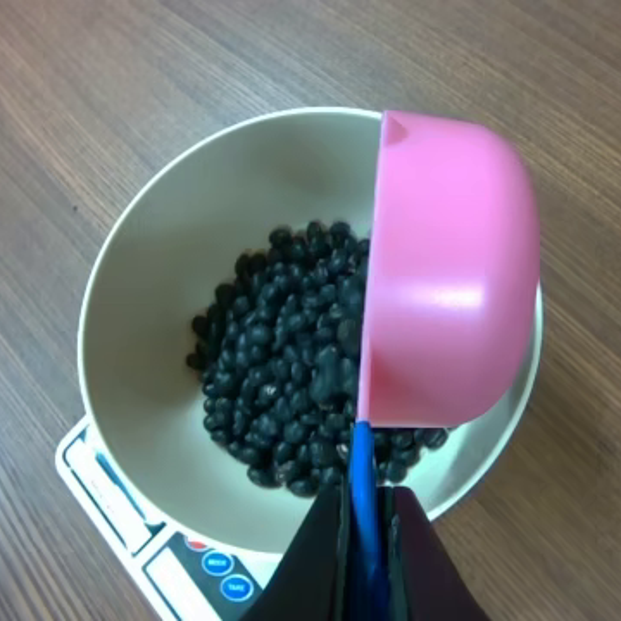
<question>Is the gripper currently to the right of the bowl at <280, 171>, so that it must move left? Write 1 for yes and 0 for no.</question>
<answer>1</answer>
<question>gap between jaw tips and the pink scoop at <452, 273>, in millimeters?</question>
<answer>43 millimeters away.</answer>
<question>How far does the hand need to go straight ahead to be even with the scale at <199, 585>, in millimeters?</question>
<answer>About 107 millimeters along the axis.</answer>
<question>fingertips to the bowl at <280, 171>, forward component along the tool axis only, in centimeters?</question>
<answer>The bowl at <280, 171>: 17.8 centimeters.</answer>
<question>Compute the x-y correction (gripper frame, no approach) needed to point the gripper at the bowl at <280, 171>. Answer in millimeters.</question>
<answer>The gripper should go 40 millimeters left and 24 millimeters up.</answer>
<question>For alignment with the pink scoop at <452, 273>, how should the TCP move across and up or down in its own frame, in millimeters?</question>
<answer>Move 14 millimeters right and 37 millimeters up.</answer>
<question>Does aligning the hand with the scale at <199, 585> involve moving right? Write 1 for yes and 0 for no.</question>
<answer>0</answer>
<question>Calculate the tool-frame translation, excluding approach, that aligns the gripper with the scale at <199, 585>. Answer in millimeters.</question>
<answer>It's 78 millimeters left and 150 millimeters down.</answer>
